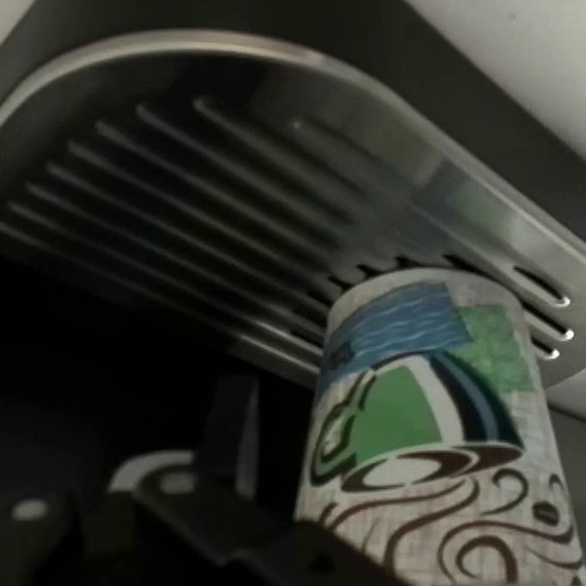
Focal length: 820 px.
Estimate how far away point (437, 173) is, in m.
0.193
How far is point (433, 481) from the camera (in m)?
0.191
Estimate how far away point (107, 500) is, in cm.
12.0
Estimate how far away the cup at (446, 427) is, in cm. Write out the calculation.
Real size ≈ 6.2 cm
Edges: (309, 425), (553, 430)
Size in pixels = √((553 - 309)² + (430 - 425)²) = 244 px
Distance from the camera = focal length × real size / size in pixels = 820 × 6.2 / 244 = 20.8 cm
